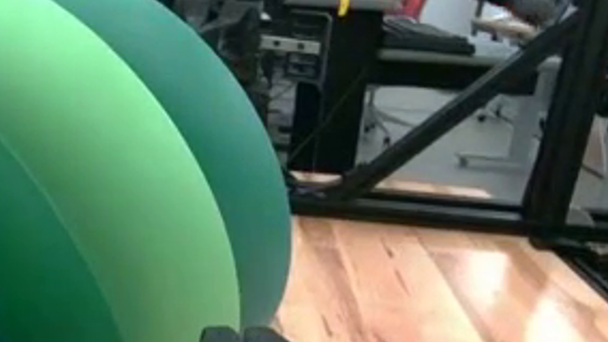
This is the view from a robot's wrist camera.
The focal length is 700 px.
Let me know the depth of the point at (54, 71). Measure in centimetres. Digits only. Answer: 20.8
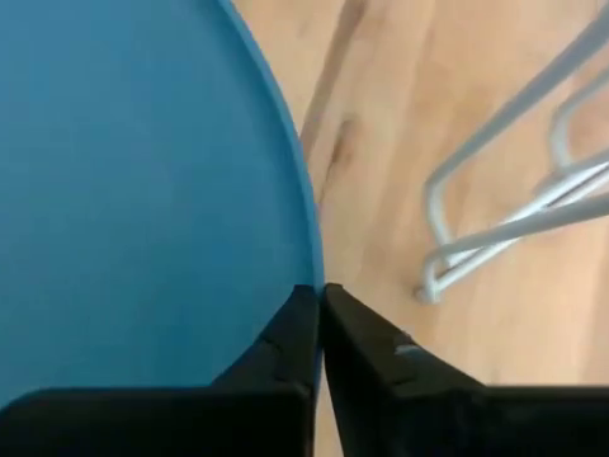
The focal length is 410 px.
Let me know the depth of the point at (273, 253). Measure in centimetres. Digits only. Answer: 11.8
